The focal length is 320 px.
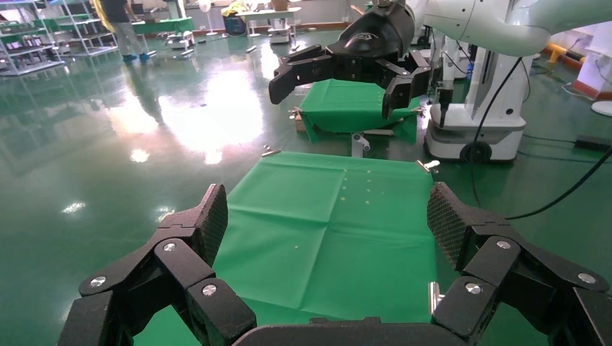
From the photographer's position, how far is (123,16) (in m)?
4.539

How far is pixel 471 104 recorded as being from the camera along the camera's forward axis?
184.5 centimetres

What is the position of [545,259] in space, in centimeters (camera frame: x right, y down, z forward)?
(7.6, 2.7, 9.9)

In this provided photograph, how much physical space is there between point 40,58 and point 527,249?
6.232 meters

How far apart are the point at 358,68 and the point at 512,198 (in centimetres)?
158.5

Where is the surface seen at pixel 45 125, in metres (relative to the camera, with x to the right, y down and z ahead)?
(-2.192, -0.430, 2.612)

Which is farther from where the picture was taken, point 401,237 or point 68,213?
point 68,213

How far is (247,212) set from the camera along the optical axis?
0.865 metres

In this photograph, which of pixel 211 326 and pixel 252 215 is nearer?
pixel 211 326

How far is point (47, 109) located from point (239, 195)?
308.3 cm

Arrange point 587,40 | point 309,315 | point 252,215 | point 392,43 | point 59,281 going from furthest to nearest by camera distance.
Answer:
point 587,40 > point 59,281 > point 252,215 > point 309,315 > point 392,43

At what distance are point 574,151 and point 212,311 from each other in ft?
8.458

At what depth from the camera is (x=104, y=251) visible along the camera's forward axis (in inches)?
57.86

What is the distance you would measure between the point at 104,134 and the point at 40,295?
1548 mm

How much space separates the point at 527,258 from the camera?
0.104m

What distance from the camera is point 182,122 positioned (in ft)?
8.719

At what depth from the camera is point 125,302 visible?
96 millimetres

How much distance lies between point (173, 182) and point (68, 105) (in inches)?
76.62

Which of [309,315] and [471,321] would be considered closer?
[471,321]

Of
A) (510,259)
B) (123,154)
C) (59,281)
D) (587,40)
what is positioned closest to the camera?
(510,259)

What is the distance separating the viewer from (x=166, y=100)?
3.083 m

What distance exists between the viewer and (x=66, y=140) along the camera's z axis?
7.881 feet

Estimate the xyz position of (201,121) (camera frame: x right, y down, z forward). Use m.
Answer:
(-0.896, -0.473, 2.675)
